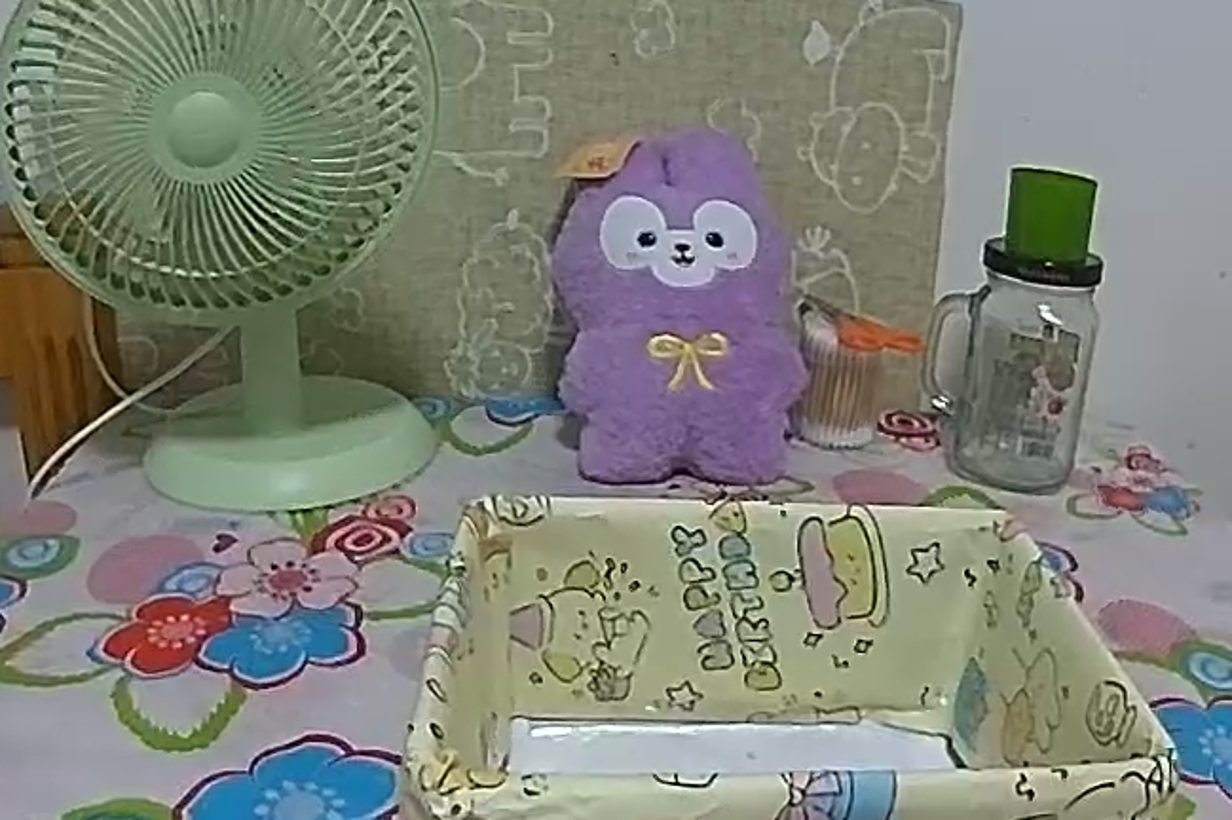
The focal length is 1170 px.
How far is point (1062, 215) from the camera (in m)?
0.61
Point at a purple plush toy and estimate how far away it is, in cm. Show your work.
Location: (688, 372)
Edges: (571, 314), (785, 302)
Size in the image = sqrt((785 - 571)^2 + (314 - 302)^2) = 214 px
True size ≈ 12.5 cm
Depth = focal length * true size / size in the image = 1170 * 12.5 / 214 = 68.3 cm
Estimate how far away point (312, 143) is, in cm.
51.1
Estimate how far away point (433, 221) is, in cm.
74.1
